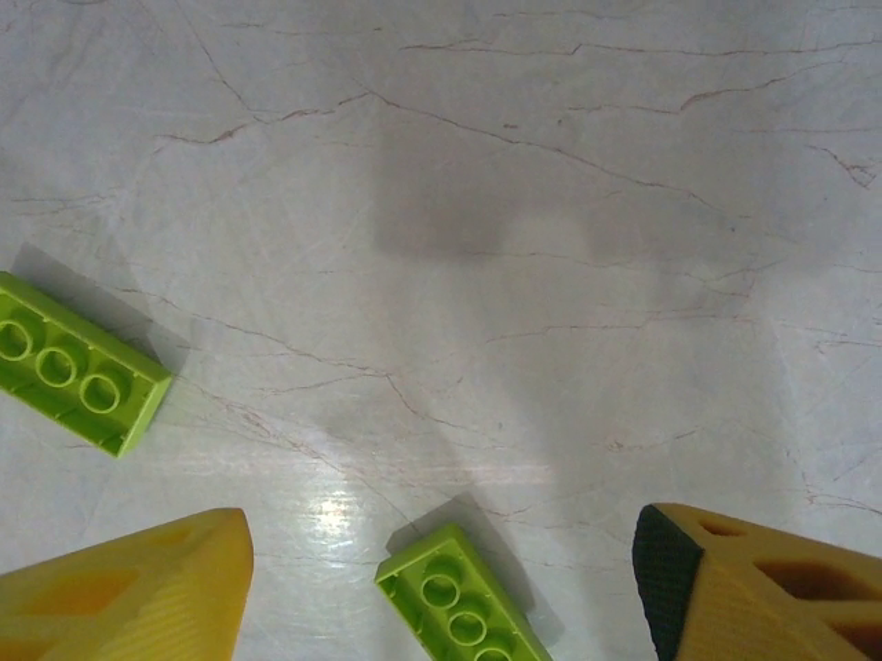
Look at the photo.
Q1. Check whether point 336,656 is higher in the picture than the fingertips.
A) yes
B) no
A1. B) no

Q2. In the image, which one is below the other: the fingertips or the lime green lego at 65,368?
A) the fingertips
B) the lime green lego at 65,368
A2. A) the fingertips

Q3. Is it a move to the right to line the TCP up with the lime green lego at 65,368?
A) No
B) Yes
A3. A) No

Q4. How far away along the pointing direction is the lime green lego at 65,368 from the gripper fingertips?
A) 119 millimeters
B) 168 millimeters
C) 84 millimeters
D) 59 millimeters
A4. C) 84 millimeters

